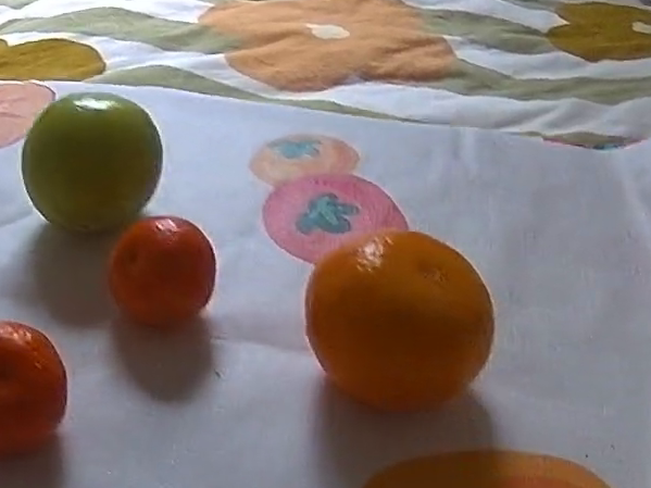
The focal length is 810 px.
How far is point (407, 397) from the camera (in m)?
0.233
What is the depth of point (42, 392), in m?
0.223
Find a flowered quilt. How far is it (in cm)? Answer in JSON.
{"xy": [335, 8], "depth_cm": 90.8}
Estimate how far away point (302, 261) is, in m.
0.300
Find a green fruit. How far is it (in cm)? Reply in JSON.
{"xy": [94, 150], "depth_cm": 28.6}
